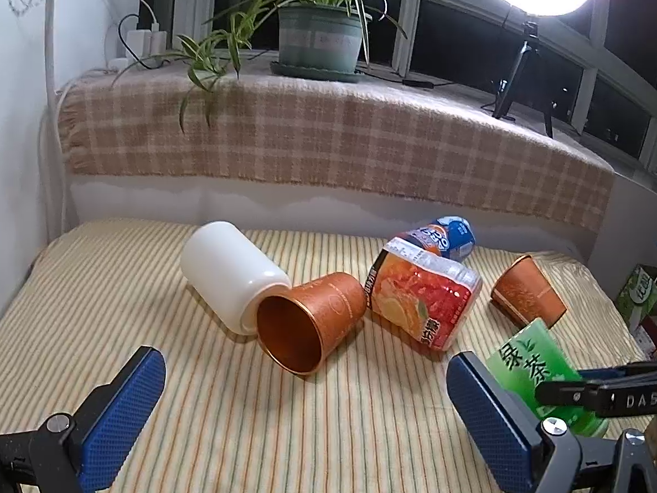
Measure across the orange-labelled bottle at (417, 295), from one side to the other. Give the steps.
True size: about 7.6 cm
Opposite edges: (399, 329), (439, 256)
Size in the image = sqrt((439 - 399)^2 + (329 - 256)^2) = 83 px
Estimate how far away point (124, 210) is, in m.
0.46
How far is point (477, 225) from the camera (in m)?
0.48
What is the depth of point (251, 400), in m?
0.25
